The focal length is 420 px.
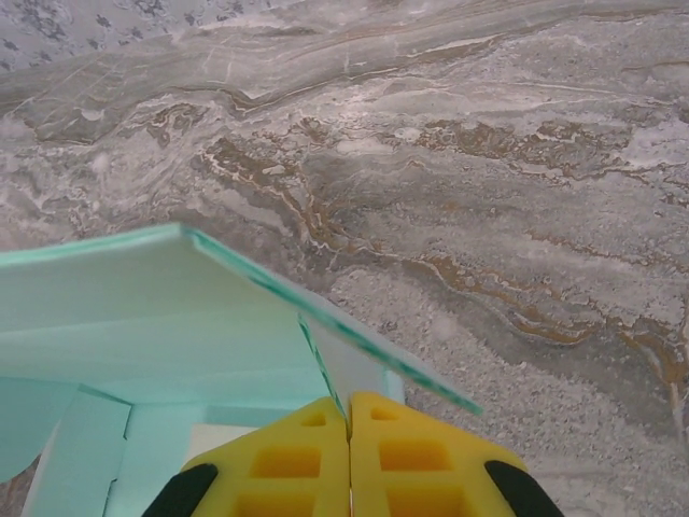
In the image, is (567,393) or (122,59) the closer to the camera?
(567,393)

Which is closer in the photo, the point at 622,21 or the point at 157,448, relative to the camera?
the point at 157,448

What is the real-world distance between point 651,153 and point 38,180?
443 mm

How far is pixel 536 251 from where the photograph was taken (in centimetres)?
21.9

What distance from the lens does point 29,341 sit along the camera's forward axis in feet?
0.390

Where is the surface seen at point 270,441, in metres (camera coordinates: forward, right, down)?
(0.072, -0.013, 0.031)

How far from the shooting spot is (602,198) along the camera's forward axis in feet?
0.736

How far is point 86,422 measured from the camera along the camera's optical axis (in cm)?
18.4

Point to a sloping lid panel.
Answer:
(163, 292)

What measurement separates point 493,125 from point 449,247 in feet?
0.306

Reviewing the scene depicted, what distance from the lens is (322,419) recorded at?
81 millimetres

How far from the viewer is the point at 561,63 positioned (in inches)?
10.98

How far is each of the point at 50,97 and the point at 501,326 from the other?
462mm

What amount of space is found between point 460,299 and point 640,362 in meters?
0.082

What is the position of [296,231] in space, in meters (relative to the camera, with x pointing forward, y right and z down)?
(0.261, -0.031, -0.017)

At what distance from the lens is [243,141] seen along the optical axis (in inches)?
12.31

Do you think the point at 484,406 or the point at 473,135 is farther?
the point at 473,135

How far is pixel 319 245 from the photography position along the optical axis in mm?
252
